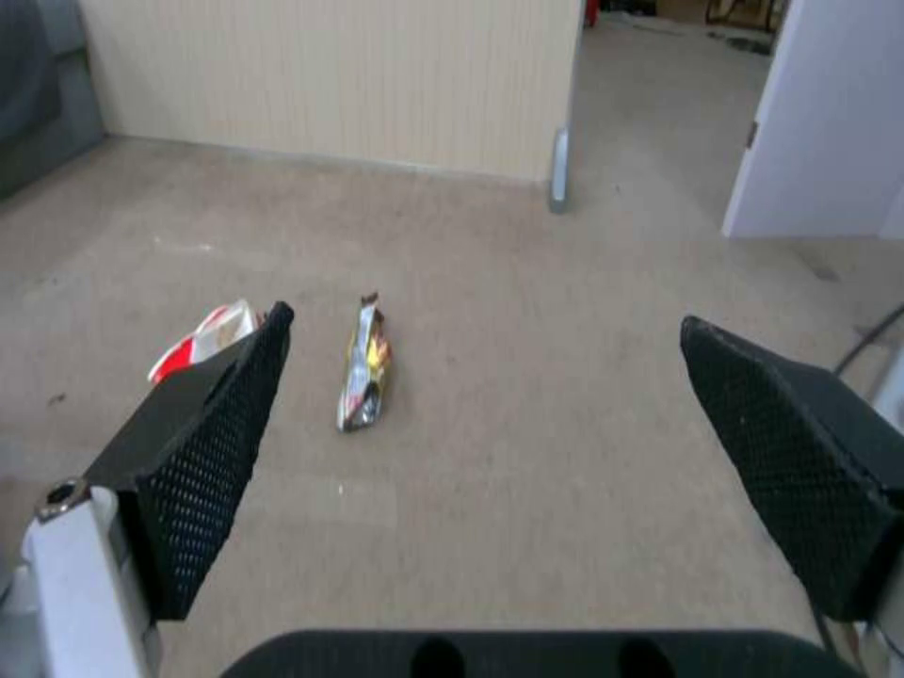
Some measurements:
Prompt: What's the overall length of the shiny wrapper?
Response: 181 millimeters.

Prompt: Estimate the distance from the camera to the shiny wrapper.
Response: 670 millimeters.

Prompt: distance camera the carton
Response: 640 millimeters.

